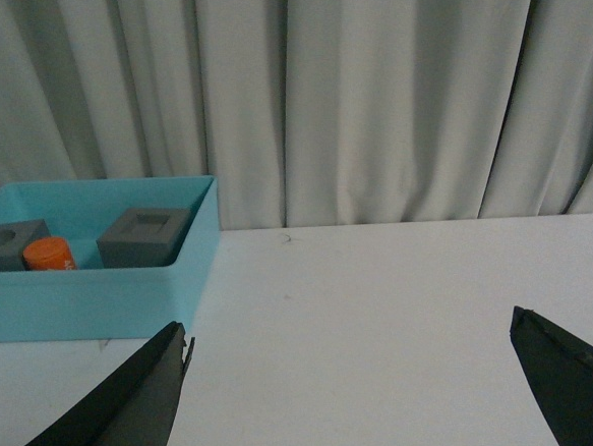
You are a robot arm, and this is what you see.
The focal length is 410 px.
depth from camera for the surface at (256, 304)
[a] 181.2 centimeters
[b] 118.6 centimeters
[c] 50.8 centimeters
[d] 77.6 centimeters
[c] 50.8 centimeters
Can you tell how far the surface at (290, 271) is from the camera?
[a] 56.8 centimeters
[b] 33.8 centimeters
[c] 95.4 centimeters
[a] 56.8 centimeters
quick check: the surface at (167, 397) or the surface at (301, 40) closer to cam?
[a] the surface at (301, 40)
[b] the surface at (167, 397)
[b] the surface at (167, 397)
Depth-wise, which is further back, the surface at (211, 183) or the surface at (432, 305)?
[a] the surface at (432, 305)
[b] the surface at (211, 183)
[b] the surface at (211, 183)
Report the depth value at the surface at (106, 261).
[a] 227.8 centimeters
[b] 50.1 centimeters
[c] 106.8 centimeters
[b] 50.1 centimeters
